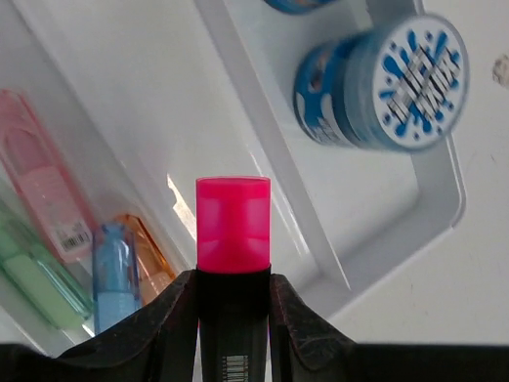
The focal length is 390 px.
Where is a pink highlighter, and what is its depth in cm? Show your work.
Location: (26, 150)
Endpoints: (15, 186), (62, 161)
Apparent span = √((62 − 15)² + (186 − 161)²) = 53 px
Physical span ≈ 2.5 cm
Depth = focal length × physical span / apparent span = 390 × 2.5 / 53 = 18.4 cm
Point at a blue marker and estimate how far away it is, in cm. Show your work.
Location: (115, 275)
Endpoints: (93, 278), (137, 276)
Apparent span = √((137 − 93)² + (278 − 276)²) = 44 px
Physical span ≈ 2.3 cm
Depth = focal length × physical span / apparent span = 390 × 2.3 / 44 = 20.4 cm
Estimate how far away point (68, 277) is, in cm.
20.2
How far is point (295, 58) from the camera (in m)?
0.226
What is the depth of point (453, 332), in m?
0.369
